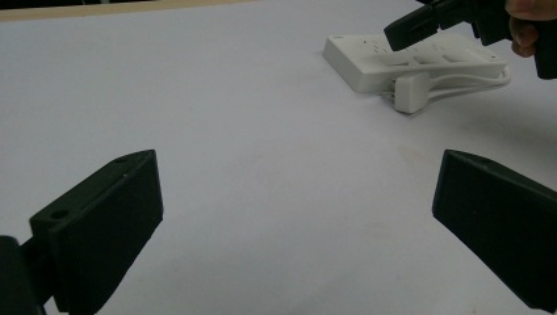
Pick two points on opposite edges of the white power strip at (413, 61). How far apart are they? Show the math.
True size ≈ 21.8 cm
Endpoints: (331, 64), (504, 59)
Size in the image = √((504 − 331)² + (64 − 59)²) = 173 px
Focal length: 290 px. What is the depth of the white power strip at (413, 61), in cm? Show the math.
Depth = focal length × true size / size in the image = 290 × 21.8 / 173 = 36.5 cm
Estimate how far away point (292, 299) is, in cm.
15.1
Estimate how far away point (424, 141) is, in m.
0.261
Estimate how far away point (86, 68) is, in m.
0.270
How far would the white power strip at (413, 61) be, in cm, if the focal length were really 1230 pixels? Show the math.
Depth = focal length × true size / size in the image = 1230 × 21.8 / 173 = 155.0 cm
